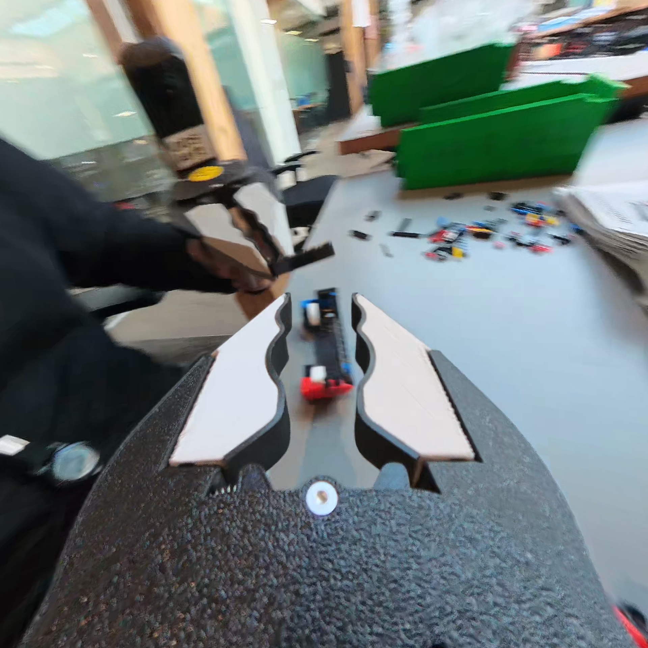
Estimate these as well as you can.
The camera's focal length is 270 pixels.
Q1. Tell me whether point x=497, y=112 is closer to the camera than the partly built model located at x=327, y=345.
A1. No.

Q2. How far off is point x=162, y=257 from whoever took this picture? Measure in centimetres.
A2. It's 36.1 cm away.

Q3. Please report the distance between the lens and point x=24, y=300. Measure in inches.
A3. About 9.3 in.

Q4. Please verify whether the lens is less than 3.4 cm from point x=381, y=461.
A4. No.

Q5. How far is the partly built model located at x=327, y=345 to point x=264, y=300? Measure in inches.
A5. They're about 36.8 in apart.

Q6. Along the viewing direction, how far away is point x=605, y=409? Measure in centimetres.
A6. Around 17.0 cm.

